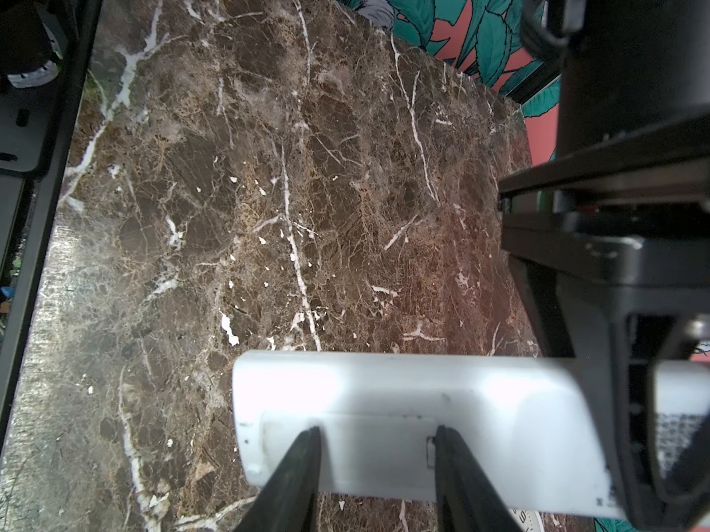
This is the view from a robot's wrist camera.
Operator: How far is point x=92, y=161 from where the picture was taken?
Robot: 28.5cm.
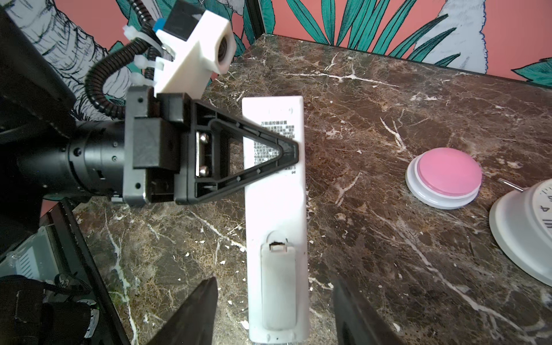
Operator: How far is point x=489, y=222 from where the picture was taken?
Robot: 24.9cm.
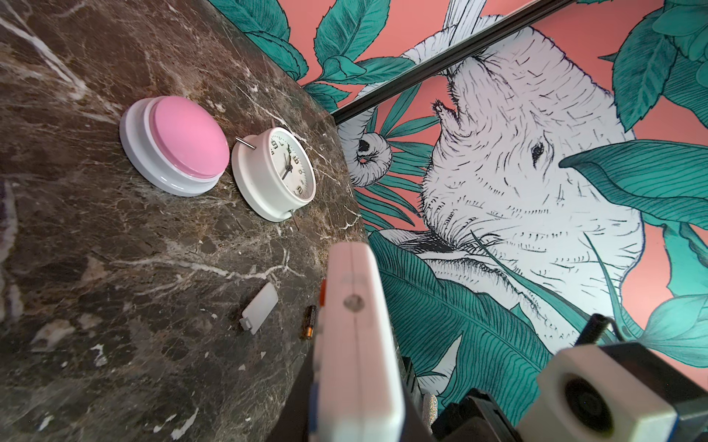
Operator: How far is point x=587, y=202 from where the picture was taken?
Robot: 57.9cm.
